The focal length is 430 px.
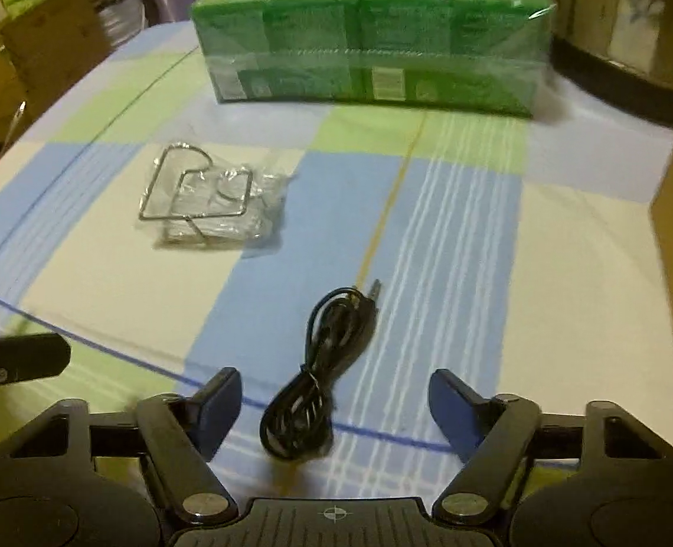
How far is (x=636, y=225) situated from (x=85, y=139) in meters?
0.449

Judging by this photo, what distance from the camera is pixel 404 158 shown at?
276mm

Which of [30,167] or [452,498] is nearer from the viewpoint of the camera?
[452,498]

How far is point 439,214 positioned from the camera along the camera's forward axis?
0.800ft

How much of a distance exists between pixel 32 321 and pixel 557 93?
0.427 meters

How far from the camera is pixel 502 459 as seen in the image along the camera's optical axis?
7.0cm

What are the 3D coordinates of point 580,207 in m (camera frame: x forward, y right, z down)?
(0.235, 0.147, -0.040)

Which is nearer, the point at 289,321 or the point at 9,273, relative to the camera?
the point at 289,321

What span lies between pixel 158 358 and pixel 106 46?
128.6 cm

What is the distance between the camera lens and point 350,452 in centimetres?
16.9

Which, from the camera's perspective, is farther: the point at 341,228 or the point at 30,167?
the point at 30,167

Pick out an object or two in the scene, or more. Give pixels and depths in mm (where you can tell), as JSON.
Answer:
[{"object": "coiled black cable", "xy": [320, 365]}, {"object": "checked tablecloth", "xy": [453, 229], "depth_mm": 236}]

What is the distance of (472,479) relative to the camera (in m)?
0.064

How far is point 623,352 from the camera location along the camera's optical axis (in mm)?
177

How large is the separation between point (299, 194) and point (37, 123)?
372 millimetres

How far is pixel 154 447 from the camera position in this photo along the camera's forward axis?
7.1cm

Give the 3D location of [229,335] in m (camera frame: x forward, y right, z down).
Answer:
(0.211, -0.052, 0.030)

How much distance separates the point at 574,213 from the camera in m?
0.233
